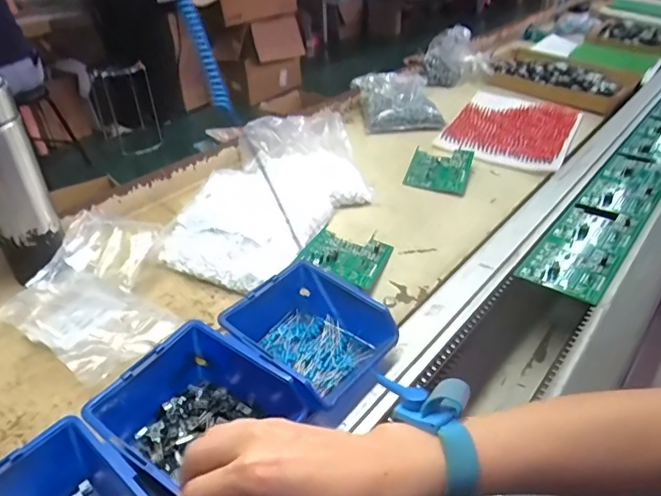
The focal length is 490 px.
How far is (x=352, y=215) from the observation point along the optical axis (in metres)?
0.711

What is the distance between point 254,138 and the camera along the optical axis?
0.778 meters

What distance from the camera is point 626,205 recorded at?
701 millimetres

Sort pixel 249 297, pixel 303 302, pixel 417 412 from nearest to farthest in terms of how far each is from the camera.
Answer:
1. pixel 417 412
2. pixel 249 297
3. pixel 303 302

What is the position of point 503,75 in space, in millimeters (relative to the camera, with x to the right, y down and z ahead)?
(388, -387, 1108)

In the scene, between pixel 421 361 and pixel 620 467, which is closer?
pixel 620 467

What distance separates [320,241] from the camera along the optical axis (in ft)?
2.041

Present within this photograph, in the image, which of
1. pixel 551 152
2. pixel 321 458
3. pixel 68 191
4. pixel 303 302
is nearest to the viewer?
pixel 321 458

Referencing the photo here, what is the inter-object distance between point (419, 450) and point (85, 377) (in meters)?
0.324

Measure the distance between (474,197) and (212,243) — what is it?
0.408 metres

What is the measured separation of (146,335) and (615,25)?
4.081ft

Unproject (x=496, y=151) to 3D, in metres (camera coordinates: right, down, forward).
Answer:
(0.290, -0.168, 0.859)

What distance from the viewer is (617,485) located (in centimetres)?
28.7

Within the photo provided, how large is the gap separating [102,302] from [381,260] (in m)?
0.325

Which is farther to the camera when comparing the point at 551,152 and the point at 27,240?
the point at 551,152

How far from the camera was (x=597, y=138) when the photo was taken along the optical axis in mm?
844

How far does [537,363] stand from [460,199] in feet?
0.874

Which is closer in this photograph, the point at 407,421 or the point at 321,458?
the point at 321,458

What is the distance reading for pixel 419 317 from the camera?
520 millimetres

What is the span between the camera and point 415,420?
30.2cm

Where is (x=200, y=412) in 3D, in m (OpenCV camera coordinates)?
(-0.111, 0.140, 0.420)

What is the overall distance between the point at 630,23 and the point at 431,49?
461mm

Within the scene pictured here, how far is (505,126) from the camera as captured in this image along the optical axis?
941 millimetres
